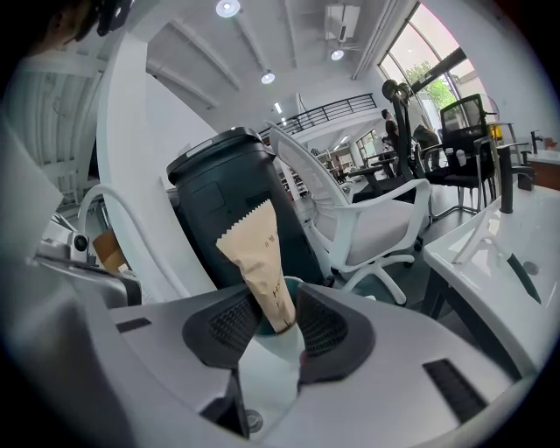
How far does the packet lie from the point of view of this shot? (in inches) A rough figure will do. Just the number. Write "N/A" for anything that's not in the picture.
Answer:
3
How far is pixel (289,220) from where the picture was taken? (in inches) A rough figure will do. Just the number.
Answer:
25
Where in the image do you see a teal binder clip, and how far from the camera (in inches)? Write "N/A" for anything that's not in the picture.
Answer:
N/A
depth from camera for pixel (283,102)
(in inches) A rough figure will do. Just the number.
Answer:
169
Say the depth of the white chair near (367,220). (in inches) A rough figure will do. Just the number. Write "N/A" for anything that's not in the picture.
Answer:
15
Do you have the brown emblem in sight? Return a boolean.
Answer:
false
